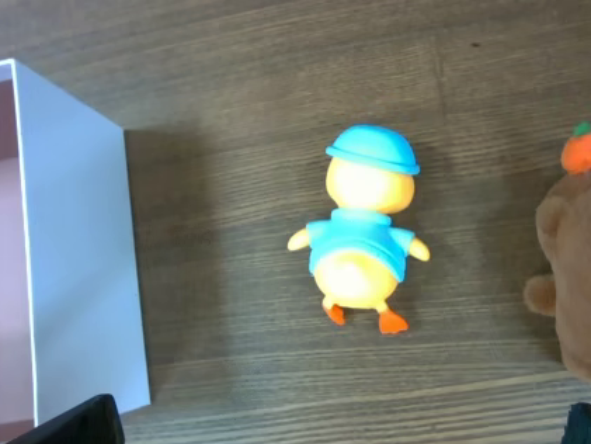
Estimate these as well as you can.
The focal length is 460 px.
<question>Viewed upside down, would the blue hat look lower in the photo than the duck?
A. yes
B. no</question>
<answer>A</answer>
<question>If the photo is rotated 90 degrees clockwise, which ends up farther left: the blue hat or the duck?
A. the blue hat
B. the duck</question>
<answer>B</answer>
